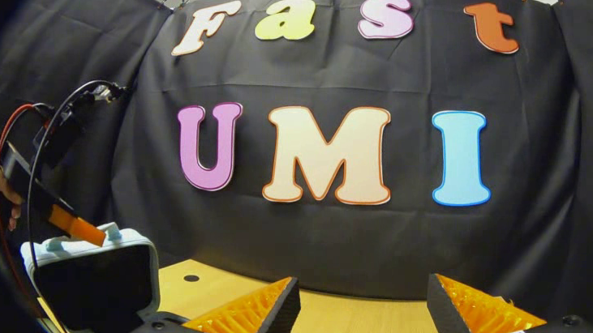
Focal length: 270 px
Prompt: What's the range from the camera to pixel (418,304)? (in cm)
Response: 61.7 cm

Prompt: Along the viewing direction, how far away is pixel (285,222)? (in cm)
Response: 79.0 cm

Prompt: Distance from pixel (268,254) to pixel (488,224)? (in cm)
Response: 68.9 cm

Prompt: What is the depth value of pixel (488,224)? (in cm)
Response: 59.4 cm

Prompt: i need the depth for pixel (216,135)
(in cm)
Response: 86.4 cm

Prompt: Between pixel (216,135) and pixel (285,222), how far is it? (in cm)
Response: 39.6 cm

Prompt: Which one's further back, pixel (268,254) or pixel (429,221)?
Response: pixel (268,254)

